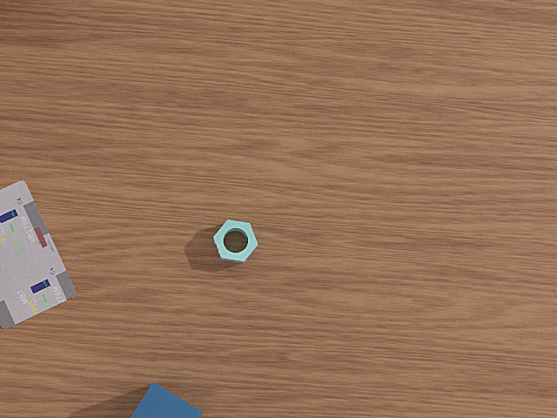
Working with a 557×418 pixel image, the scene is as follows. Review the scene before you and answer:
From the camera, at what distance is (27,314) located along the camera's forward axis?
0.872m

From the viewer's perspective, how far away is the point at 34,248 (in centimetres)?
87.8

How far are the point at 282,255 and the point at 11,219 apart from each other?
0.597ft

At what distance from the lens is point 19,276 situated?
875 mm

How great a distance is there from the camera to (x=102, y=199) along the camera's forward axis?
34.88 inches

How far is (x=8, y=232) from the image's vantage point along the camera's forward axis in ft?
2.883

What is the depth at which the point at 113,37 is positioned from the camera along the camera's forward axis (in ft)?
2.960

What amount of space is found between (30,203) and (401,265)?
0.826ft

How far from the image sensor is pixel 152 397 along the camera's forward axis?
834mm

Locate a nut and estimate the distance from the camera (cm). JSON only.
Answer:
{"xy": [241, 228], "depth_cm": 87.4}

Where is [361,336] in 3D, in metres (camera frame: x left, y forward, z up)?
(-0.055, 0.882, -0.085)

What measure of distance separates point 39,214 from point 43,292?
0.170 feet

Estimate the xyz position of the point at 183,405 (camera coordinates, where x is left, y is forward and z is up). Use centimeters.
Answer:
(6.0, 83.4, -12.4)

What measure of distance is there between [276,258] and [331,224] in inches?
1.72

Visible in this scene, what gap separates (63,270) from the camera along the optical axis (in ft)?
2.878
